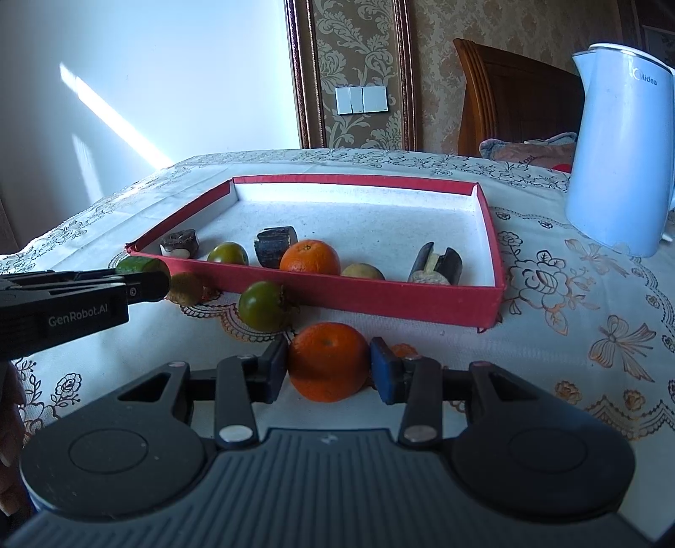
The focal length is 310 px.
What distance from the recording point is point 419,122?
3.408 ft

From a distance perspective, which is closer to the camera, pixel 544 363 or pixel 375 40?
pixel 544 363

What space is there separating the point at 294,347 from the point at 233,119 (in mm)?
952

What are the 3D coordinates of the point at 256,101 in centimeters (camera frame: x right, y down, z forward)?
(-22.6, -52.1, 87.0)

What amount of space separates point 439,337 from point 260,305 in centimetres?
11.3

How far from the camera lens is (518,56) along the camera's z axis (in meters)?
0.962

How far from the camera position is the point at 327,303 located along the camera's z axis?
211 mm

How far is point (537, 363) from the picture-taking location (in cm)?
15.2

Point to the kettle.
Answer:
(616, 147)

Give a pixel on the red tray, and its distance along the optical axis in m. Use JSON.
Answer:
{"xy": [379, 295], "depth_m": 0.192}

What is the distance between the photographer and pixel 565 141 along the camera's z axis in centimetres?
103.8

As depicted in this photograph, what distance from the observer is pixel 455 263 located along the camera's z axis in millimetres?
199

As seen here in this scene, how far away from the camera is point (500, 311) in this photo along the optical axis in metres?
0.195

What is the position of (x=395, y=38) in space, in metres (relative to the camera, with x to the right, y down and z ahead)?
(0.222, -0.765, 0.826)

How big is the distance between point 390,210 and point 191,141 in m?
0.828

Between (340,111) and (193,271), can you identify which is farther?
(340,111)

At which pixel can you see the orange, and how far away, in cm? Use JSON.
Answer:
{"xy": [328, 361], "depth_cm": 12.8}

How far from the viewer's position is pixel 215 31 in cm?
72.1

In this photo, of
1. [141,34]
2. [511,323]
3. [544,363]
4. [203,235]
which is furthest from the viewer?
[141,34]

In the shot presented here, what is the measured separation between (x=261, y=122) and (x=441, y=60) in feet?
2.360
